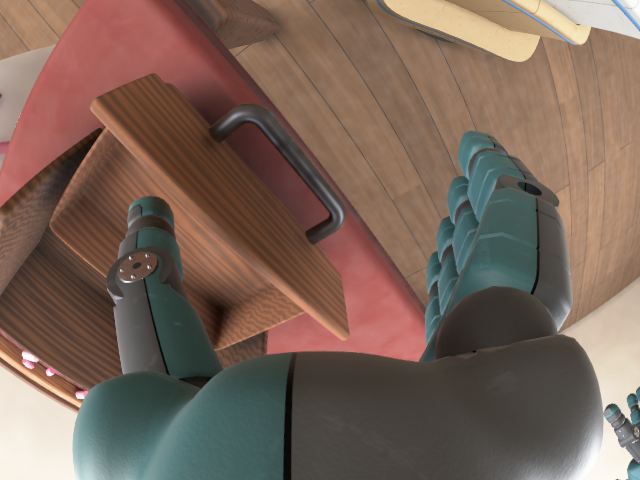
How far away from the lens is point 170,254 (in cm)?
11.7

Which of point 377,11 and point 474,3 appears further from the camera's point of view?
point 377,11

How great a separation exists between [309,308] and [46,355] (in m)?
0.33

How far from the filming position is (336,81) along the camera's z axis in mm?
872

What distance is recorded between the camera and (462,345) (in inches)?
1.88

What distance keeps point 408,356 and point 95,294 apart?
0.51 meters

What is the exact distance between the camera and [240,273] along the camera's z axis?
0.996ft

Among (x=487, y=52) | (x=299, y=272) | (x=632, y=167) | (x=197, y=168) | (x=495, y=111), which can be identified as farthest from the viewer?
(x=632, y=167)

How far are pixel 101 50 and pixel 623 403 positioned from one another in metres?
3.20

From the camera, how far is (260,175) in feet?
0.88

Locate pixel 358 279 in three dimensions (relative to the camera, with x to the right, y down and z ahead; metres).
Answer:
(0.046, 0.047, 0.358)

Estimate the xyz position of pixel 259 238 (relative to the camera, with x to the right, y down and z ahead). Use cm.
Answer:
(-3.5, -0.1, 17.5)

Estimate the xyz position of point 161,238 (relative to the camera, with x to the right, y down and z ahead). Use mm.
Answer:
(-74, -1, 130)

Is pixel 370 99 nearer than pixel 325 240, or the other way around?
pixel 325 240

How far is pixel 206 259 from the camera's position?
29.0 cm

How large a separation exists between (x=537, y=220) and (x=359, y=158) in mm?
1022

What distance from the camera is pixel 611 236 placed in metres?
1.38

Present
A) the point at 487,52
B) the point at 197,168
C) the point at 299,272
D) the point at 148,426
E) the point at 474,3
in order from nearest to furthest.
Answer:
the point at 148,426 < the point at 197,168 < the point at 299,272 < the point at 474,3 < the point at 487,52

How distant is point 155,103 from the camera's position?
141 millimetres

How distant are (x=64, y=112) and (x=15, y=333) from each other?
248mm

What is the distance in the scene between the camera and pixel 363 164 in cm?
106.2

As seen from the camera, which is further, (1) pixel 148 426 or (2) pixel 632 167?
(2) pixel 632 167

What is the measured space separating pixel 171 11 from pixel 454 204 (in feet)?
0.83
